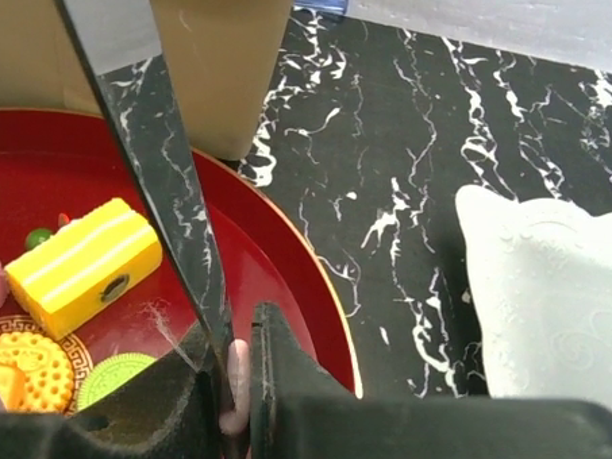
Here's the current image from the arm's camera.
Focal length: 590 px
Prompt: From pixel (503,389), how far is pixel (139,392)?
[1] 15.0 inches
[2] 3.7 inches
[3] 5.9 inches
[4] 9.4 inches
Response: [4]

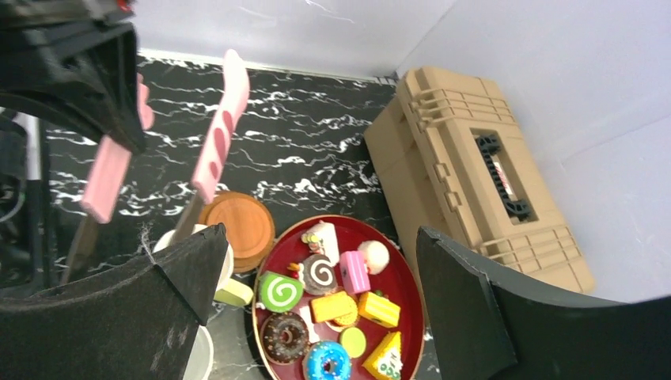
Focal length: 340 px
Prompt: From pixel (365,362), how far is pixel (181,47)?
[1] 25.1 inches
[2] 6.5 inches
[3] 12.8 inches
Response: [1]

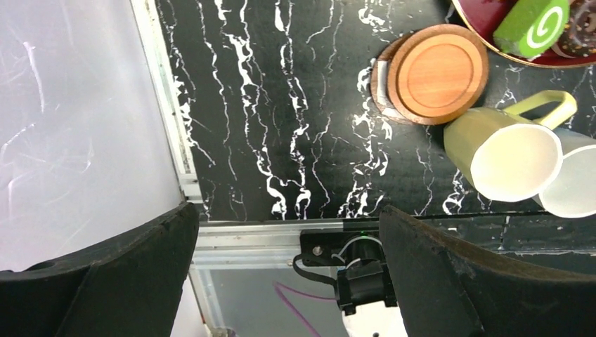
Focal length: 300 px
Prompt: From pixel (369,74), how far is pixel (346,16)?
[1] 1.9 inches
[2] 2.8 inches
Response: [2]

